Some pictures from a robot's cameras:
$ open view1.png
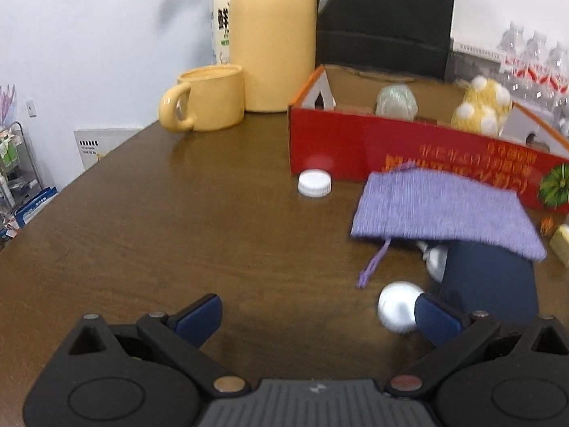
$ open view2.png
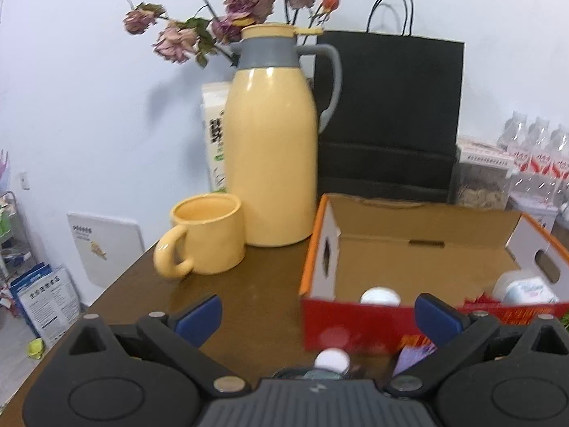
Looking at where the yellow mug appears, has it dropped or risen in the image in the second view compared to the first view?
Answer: dropped
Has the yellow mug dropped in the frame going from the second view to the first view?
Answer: no
